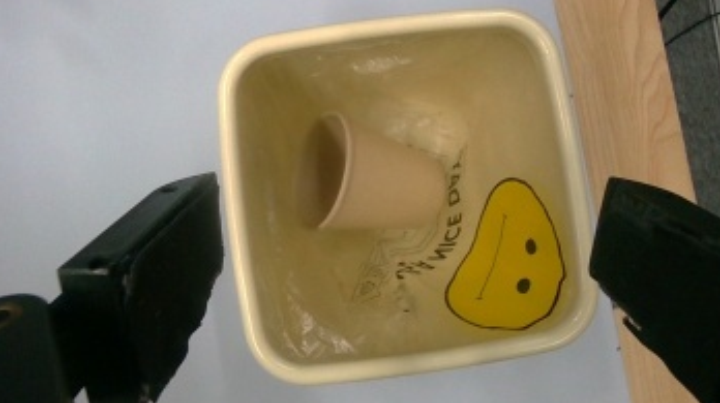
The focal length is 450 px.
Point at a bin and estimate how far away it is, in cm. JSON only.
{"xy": [232, 127], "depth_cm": 19.9}
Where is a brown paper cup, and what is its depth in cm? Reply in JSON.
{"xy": [369, 187], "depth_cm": 26.4}
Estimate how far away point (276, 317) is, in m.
0.204
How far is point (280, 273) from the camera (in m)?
0.219
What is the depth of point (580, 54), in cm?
37.5
